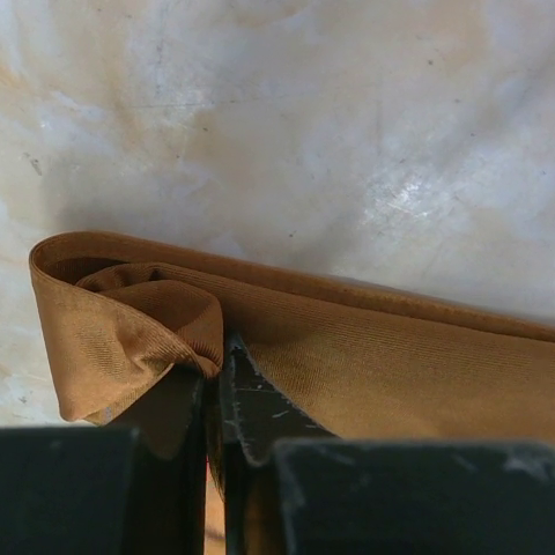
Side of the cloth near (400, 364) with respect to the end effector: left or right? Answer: Pretty sure it's right.
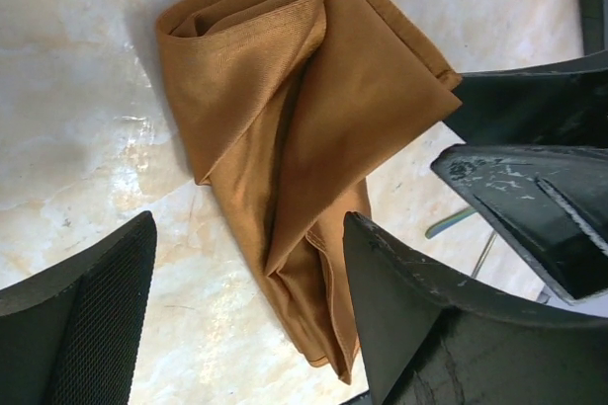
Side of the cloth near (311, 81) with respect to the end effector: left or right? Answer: Pretty sure it's right.
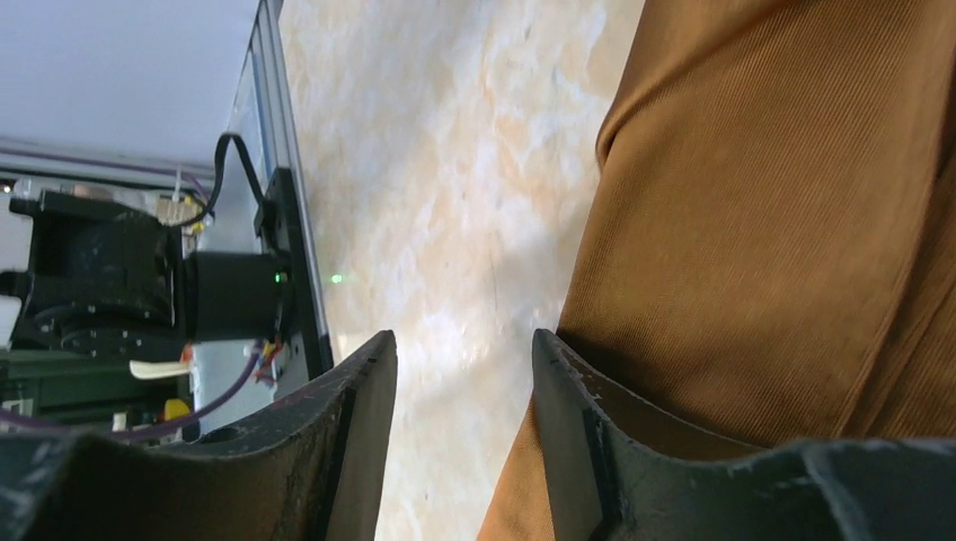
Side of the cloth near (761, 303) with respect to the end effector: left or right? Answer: Pretty sure it's right.
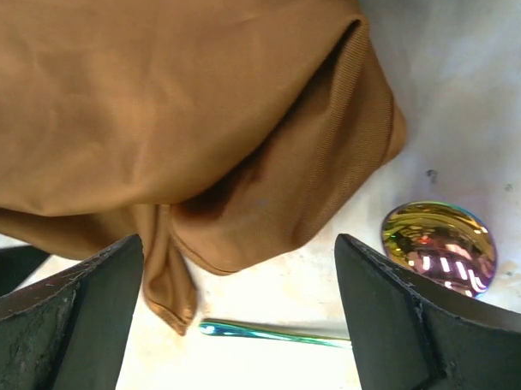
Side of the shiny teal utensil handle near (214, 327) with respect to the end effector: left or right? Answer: Pretty sure it's left.
